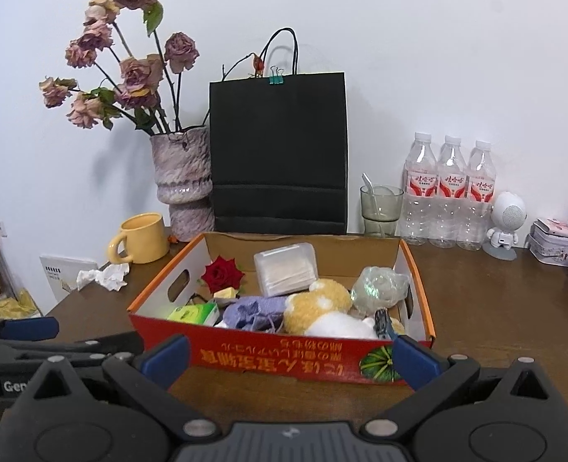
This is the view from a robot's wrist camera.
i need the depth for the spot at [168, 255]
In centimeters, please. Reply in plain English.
61.2 centimeters, roughly.
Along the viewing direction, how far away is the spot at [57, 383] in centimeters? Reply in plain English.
Roughly 6.4 centimeters.
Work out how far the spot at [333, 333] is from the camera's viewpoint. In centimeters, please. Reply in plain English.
Depth: 30.1 centimeters.
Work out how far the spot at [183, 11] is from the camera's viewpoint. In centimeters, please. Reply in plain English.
55.8 centimeters from the camera.
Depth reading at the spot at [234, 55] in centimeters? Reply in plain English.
I'd say 58.5 centimeters.
